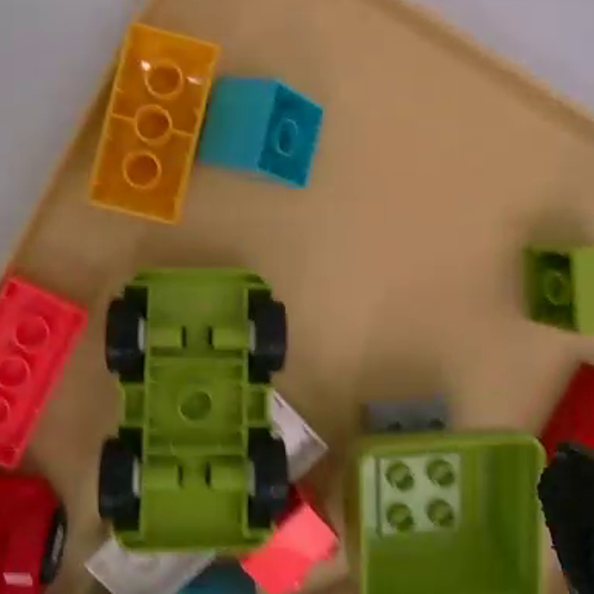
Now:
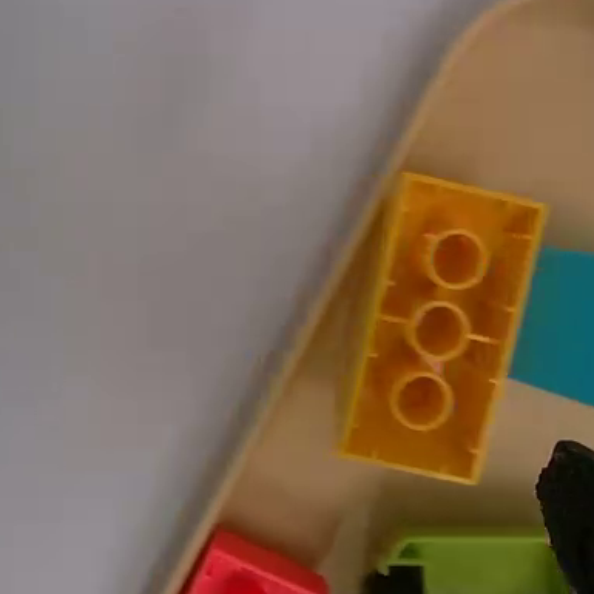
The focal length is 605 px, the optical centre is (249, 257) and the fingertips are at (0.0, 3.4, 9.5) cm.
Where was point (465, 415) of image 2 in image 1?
[169, 179]
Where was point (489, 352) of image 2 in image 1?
[185, 140]
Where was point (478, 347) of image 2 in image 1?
[178, 137]
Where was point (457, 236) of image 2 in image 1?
[165, 65]
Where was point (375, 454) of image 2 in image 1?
[110, 202]
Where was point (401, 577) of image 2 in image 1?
[133, 296]
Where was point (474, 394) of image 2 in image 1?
[175, 166]
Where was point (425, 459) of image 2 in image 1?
[144, 206]
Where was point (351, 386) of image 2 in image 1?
[94, 159]
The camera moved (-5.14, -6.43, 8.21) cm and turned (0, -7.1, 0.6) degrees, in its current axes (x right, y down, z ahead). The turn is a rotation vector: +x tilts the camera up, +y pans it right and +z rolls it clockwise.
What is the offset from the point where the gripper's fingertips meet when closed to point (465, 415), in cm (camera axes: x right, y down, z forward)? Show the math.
Same point in image 1: (169, 179)
Lens distortion: small
Corrected for the turn = (169, 179) rotated by (0, 7.1, -0.6) degrees = (244, 180)
Shift in y = 180 - 415 = -235 px
Pixels from centre = 180 - 257 = -77 px
Depth = (focal length * move down - pixels from centre * move ahead) / shift = (605 * (-6.43) - (-77) * 8.21) / (-235) = (-3890.15 - (-632.17)) / (-235) = -3257.98 / (-235) = 13.9 cm
Right of the camera = (x - centre x) * depth / focal length = (465 - 249) * 13.9 / 605 = 5.0 cm
Down from the camera = (y - centre y) * depth / focal length = (415 - 257) * 13.9 / 605 = 3.6 cm
Offset = (right, down, depth) - fingertips = (5.0, 3.6, 13.9) - (0.0, 3.4, 9.5) = (5.0, 0.2, 4.4) cm
Between the fingers? no
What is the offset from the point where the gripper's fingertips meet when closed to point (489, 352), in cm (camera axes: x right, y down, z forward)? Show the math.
Same point in image 1: (185, 140)
Lens distortion: small
Corrected for the turn = (185, 140) rotated by (0, 7.1, -0.6) degrees = (259, 141)
Shift in x = 259 - 489 = -230 px
Pixels from centre = 259 - 249 = 10 px
Depth = (focal length * move right - pixels from centre * move ahead) / shift = (605 * (-5.14) - 10 * 8.21) / (-230) = (-3109.7 - 82.1) / (-230) = -3191.8 / (-230) = 13.9 cm
Right of the camera = (x - centre x) * depth / focal length = (489 - 249) * 13.9 / 605 = 5.5 cm
Down from the camera = (y - centre y) * depth / focal length = (352 - 257) * 13.9 / 605 = 2.2 cm
Offset = (right, down, depth) - fingertips = (5.5, 2.2, 13.9) - (0.0, 3.4, 9.5) = (5.5, -1.2, 4.4) cm
Between the fingers? no
